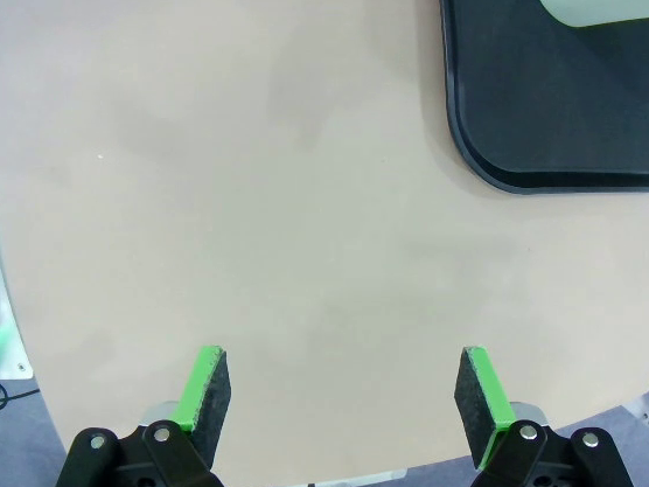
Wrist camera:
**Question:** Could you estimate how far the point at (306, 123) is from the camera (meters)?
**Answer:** The camera is 0.260m from the point at (306, 123).

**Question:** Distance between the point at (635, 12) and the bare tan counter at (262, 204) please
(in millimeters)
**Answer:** Estimated: 273mm.

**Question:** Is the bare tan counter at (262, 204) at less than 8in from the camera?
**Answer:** nope

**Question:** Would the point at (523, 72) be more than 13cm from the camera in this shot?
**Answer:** yep

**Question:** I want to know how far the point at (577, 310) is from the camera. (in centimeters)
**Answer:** Estimated at 31.6cm.

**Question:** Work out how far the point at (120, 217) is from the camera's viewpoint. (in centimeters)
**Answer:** The point at (120, 217) sits about 26.1cm away.

